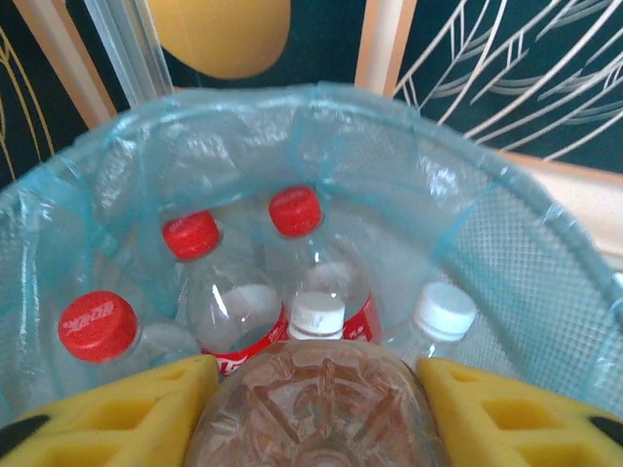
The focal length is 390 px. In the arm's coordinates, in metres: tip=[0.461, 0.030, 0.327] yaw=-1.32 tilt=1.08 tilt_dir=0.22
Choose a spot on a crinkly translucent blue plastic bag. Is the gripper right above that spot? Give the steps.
Crinkly translucent blue plastic bag: at (409, 165)
Going straight down, the gripper lands at: (315, 375)
Gap right in the picture ≈ 0.050 m
Gap up in the picture ≈ 0.114 m
Picture right, in the arm's axes = (cos(yaw), sin(yaw)) = (cos(-1.32), sin(-1.32)) = (0.248, -0.969)
Picture up, in the arm's axes = (-sin(yaw), cos(yaw)) = (0.969, 0.248)
Move = gap right × picture right + gap up × picture up = 0.050 × (0.248, -0.969) + 0.114 × (0.969, 0.248) = (0.123, -0.020) m
New position = tip + move = (0.461, 0.030) + (0.123, -0.020) = (0.584, 0.010) m
Length of the move = √(0.123² + (-0.020)²) = 0.125 m
Lined up (within 0.02 m)? 0.125 ≥ 0.02, so no
